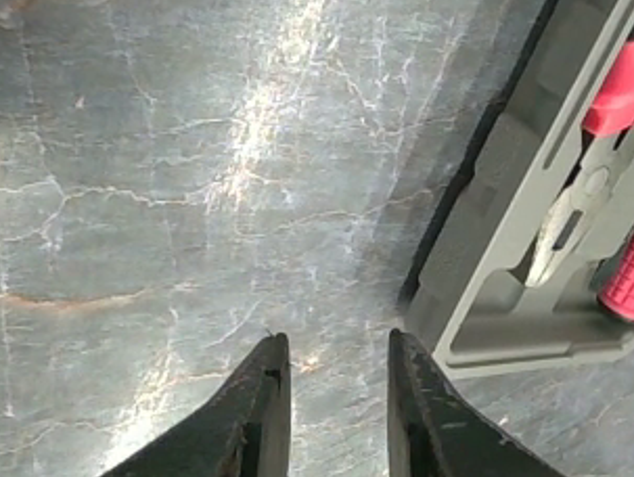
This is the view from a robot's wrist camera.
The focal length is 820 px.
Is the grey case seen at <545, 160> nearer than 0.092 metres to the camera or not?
nope

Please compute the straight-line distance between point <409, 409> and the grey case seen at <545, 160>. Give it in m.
Close to 0.123 metres.

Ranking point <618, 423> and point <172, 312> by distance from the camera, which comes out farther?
Point <618, 423> is the more distant one.

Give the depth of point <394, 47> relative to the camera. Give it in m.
Close to 0.195 metres.

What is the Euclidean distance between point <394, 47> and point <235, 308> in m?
Close to 0.078 metres.

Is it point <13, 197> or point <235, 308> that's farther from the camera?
Point <235, 308> sits farther back.

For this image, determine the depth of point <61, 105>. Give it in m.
About 0.158 metres.

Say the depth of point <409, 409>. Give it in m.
It's roughly 0.105 metres from the lens.

